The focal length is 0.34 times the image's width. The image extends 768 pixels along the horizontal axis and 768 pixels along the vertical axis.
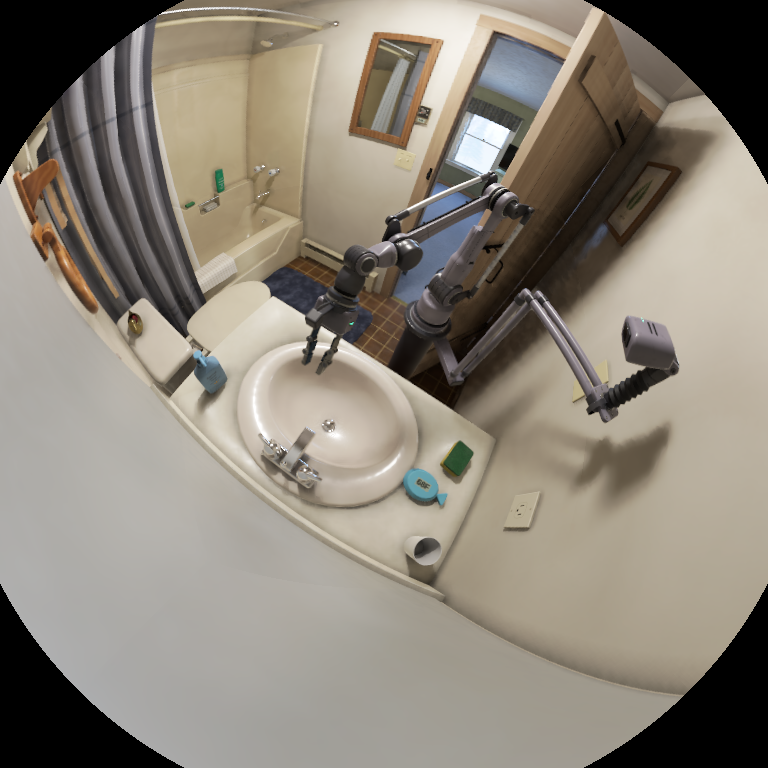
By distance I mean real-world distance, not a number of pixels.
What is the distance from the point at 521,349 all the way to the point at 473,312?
0.40 metres

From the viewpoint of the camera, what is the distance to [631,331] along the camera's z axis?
0.21 meters

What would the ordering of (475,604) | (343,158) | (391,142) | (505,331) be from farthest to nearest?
(343,158) → (391,142) → (505,331) → (475,604)

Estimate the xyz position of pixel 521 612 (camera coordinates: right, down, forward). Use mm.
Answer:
(226, 375, 267)

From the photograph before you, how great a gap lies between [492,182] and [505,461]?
0.74 meters

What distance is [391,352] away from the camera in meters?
1.86

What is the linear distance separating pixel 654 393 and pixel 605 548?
0.871 ft

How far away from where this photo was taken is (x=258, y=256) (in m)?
1.69

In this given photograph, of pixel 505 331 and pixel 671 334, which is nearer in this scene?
pixel 671 334

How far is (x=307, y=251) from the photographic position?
6.616 ft

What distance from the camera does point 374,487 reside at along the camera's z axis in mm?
652

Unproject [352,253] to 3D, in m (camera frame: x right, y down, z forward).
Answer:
(-0.055, -0.228, 0.415)

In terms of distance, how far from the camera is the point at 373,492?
0.64m

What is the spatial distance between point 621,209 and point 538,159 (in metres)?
0.44

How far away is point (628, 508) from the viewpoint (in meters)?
0.23

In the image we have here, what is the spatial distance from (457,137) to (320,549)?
561.9cm

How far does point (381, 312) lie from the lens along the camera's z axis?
6.587ft

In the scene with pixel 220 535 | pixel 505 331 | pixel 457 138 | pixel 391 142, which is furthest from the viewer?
pixel 457 138

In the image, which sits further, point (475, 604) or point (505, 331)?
point (505, 331)

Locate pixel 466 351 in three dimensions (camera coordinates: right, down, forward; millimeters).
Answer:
(669, -264, 2034)

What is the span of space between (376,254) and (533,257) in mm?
1178

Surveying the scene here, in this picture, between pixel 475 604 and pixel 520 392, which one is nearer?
pixel 475 604

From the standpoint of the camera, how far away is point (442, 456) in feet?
2.45
